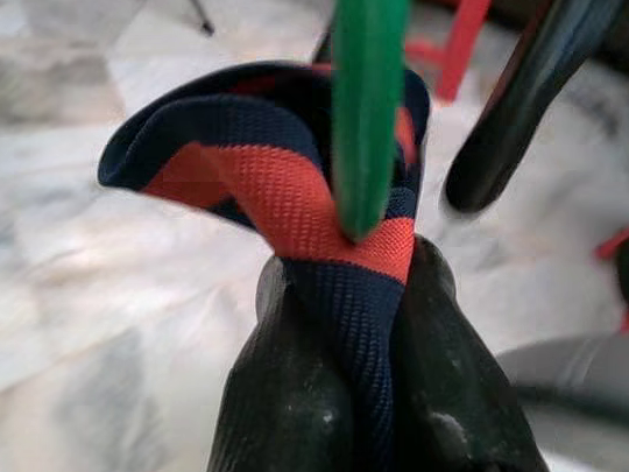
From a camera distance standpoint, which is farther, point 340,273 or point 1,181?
point 1,181

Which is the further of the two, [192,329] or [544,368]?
[192,329]

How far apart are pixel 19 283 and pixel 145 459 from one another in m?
0.406

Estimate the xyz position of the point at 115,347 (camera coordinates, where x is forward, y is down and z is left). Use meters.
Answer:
(0.856, 0.204, 0.361)

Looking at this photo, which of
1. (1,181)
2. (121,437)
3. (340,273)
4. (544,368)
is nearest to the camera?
(340,273)

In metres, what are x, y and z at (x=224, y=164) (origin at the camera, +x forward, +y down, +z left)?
(0.063, -0.010, 0.012)

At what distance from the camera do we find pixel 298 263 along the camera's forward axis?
0.198 ft

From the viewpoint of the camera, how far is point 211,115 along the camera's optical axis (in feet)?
0.207

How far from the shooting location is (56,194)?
98.7 cm

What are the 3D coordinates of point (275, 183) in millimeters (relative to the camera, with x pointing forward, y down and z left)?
(61, -7, 5)

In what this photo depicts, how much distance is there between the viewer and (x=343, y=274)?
59 millimetres

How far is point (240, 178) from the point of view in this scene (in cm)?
6.3

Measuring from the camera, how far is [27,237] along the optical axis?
36.71 inches

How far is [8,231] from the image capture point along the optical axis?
0.934 meters

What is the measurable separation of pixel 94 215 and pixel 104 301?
0.640 feet

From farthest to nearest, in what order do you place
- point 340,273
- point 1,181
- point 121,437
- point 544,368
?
point 1,181 > point 121,437 > point 544,368 > point 340,273

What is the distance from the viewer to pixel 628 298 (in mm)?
882

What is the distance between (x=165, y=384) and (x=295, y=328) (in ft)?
2.829

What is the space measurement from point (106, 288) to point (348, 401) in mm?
941

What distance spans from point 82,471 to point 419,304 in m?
0.893

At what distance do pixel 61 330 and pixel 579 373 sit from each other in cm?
84.9

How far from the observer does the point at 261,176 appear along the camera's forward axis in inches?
2.41

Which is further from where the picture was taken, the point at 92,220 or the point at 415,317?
the point at 92,220
